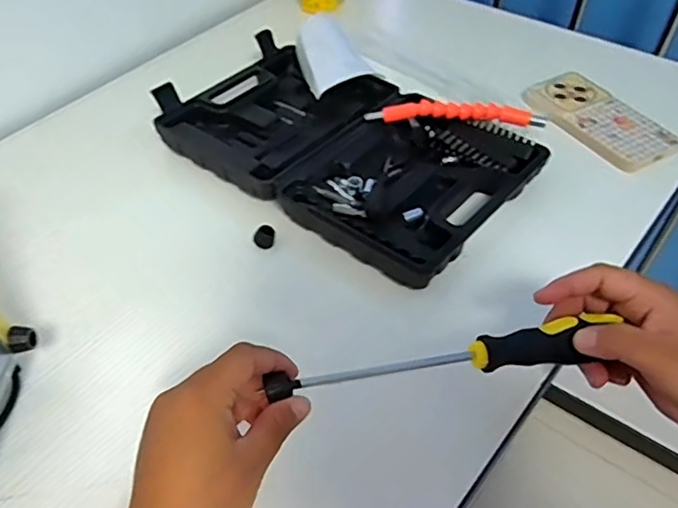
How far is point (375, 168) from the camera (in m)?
0.547
